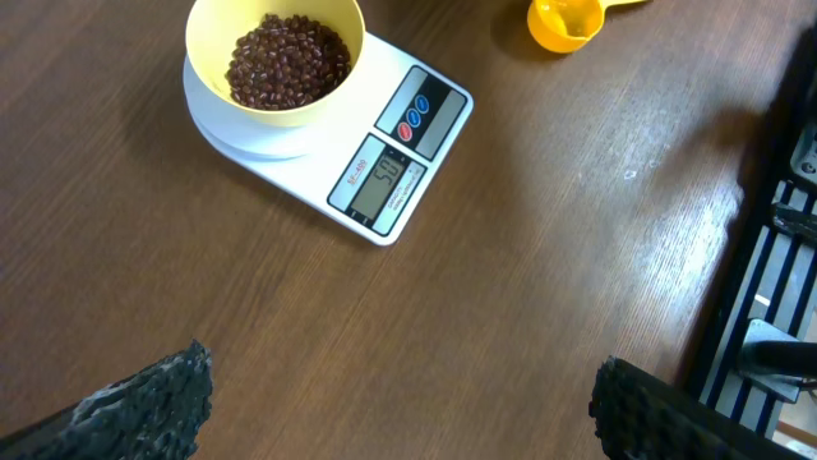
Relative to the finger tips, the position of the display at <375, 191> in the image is higher.
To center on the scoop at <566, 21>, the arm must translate right.
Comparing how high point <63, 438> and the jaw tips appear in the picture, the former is lower.
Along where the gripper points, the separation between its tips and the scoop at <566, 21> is 35.4 cm.
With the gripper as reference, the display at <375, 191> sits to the left.
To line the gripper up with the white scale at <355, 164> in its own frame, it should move 4.2 cm left and 2.5 cm down.
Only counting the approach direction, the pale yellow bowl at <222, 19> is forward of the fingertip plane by 26.5 cm.
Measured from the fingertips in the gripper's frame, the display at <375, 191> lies 2.6 cm left, 4.4 cm down and 23.8 cm forward.
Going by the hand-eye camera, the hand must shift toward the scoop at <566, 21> up.
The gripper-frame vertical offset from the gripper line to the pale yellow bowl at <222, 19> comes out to 7.8 cm up.
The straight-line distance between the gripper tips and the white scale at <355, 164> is 25.2 cm.
